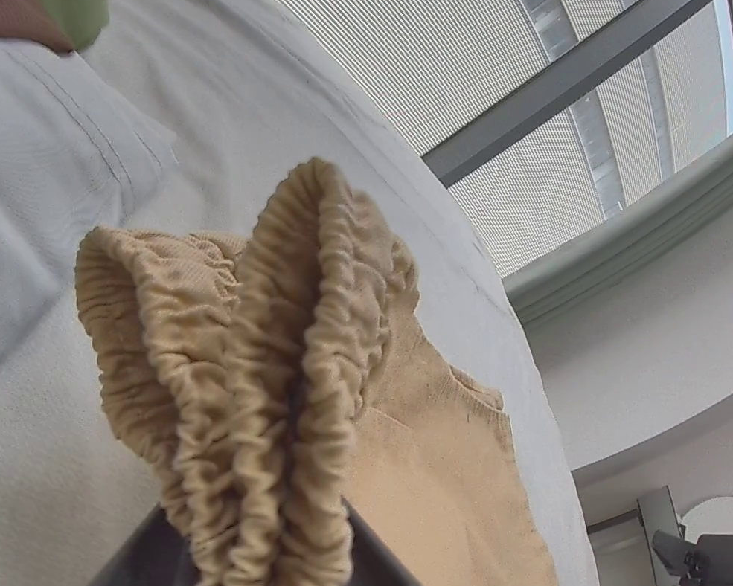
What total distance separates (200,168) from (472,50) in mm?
1348

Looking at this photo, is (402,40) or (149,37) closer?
(149,37)

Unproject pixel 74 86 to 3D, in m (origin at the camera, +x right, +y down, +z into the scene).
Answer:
(-0.099, -0.075, 0.098)

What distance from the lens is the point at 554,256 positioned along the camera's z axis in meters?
1.842

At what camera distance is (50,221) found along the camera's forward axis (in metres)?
0.085

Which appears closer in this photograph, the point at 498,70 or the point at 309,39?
the point at 309,39

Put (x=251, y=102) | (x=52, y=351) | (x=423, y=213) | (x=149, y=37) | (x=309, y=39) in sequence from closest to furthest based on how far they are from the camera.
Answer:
(x=52, y=351) → (x=149, y=37) → (x=251, y=102) → (x=423, y=213) → (x=309, y=39)

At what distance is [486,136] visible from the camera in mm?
1397

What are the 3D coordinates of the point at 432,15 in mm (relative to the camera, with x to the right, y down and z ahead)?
(260, -858, 1077)

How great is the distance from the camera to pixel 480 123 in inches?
56.01

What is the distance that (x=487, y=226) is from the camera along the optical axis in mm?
1707

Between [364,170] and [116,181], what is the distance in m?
0.388

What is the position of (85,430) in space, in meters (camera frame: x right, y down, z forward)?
(-0.079, 0.043, 0.089)

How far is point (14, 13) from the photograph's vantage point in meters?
0.077

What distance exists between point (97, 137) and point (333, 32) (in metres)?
1.197

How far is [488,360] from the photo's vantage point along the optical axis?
0.575m

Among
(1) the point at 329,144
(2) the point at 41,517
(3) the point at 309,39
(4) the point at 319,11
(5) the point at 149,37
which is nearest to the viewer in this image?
(2) the point at 41,517

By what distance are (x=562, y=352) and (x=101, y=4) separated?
2.266 meters

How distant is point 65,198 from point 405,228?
431 millimetres

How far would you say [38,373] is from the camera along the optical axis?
0.082 m

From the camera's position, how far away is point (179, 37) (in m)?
0.238

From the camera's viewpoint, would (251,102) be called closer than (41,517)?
No

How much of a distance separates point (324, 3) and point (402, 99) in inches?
17.14
